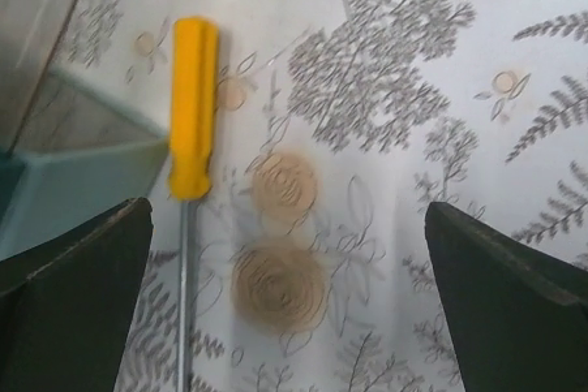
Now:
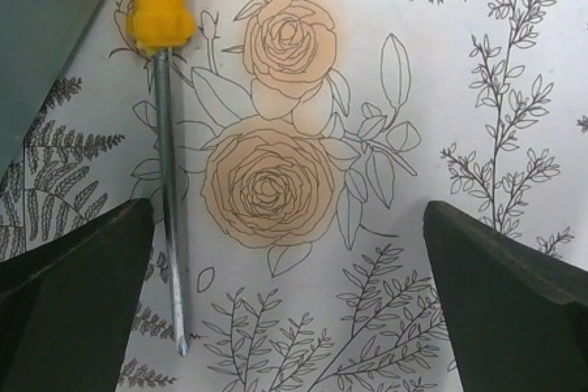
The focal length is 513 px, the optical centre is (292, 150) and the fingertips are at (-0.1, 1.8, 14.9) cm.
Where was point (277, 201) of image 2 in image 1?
[284, 298]
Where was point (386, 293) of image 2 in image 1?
[372, 372]
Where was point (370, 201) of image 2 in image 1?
[352, 299]
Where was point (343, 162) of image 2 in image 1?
[329, 269]
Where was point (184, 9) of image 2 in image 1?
[207, 171]
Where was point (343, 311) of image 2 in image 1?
[340, 386]
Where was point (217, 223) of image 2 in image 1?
[242, 315]
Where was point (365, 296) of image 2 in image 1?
[356, 374]
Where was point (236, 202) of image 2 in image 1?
[255, 300]
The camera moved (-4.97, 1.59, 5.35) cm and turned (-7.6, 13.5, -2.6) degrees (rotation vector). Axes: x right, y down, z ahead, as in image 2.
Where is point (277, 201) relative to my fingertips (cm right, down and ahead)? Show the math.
Match in image 1: (284, 298)
Lens distortion: small
Corrected for the turn = (284, 298) rotated by (7.6, -13.5, 2.6) degrees = (157, 227)
Parallax in x = 157 - 277 = -120 px
Pixels from centre = 157 - 292 = -135 px
Depth = (focal length * move right - pixels from centre * move ahead) / parallax = (513 * (-4.97) - (-135) * 5.35) / (-120) = (-2549.61 - (-722.25)) / (-120) = -1827.36 / (-120) = 15.2 cm
Right of the camera = (x - centre x) * depth / focal length = (277 - 292) * 15.2 / 513 = -0.4 cm
Down from the camera = (y - centre y) * depth / focal length = (201 - 150) * 15.2 / 513 = 1.5 cm
From the fingertips = (right, down, depth) - fingertips = (-0.4, 1.5, 15.2) - (-0.1, 1.8, 14.9) = (-0.3, -0.3, 0.3) cm
Between the fingers? yes
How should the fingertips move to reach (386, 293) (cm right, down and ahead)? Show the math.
Match in image 1: (372, 372)
Lens distortion: small
Corrected for the turn = (372, 372) rotated by (7.6, -13.5, 2.6) degrees = (241, 294)
Parallax in x = 241 - 386 = -145 px
Pixels from centre = 241 - 292 = -51 px
Depth = (focal length * move right - pixels from centre * move ahead) / parallax = (513 * (-4.97) - (-51) * 5.35) / (-145) = (-2549.61 - (-272.85)) / (-145) = -2276.76 / (-145) = 15.7 cm
Right of the camera = (x - centre x) * depth / focal length = (386 - 292) * 15.7 / 513 = 2.9 cm
Down from the camera = (y - centre y) * depth / focal length = (293 - 150) * 15.7 / 513 = 4.4 cm
From the fingertips = (right, down, depth) - fingertips = (2.9, 4.4, 15.7) - (-0.1, 1.8, 14.9) = (3.0, 2.6, 0.8) cm
Between the fingers? no
